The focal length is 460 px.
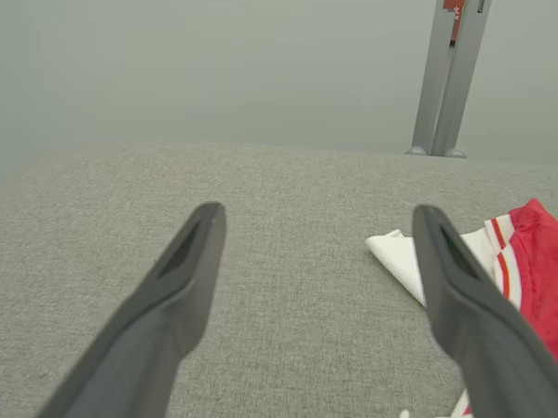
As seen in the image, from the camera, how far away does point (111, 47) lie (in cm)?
72.9

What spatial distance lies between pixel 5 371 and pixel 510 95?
752mm

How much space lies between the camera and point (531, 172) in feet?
1.38

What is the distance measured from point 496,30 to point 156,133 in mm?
576

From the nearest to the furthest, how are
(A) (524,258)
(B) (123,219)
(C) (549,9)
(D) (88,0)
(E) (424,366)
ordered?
(E) (424,366) → (A) (524,258) → (B) (123,219) → (C) (549,9) → (D) (88,0)

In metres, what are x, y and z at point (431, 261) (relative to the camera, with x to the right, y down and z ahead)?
(0.031, 0.010, 0.090)

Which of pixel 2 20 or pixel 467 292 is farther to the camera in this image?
pixel 2 20

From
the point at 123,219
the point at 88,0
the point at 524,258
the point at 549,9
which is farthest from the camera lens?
the point at 88,0

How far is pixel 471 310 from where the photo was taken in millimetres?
76

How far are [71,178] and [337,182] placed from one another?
23.5 centimetres

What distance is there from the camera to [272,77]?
733 millimetres

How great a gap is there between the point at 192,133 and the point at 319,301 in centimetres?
58.7

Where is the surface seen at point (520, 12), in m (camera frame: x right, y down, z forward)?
(0.359, -0.293, 0.644)

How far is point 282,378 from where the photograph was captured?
229 millimetres

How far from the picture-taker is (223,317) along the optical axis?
260mm

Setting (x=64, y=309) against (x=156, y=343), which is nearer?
(x=156, y=343)

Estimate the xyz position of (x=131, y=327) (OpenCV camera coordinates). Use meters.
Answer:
(-0.023, 0.019, 0.074)

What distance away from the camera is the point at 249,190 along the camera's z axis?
0.38 m

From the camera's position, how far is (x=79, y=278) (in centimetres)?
29.2

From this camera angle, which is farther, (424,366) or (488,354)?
(424,366)

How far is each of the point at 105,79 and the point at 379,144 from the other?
0.47 metres

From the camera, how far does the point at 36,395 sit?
0.737 ft

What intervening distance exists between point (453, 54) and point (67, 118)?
0.65 metres
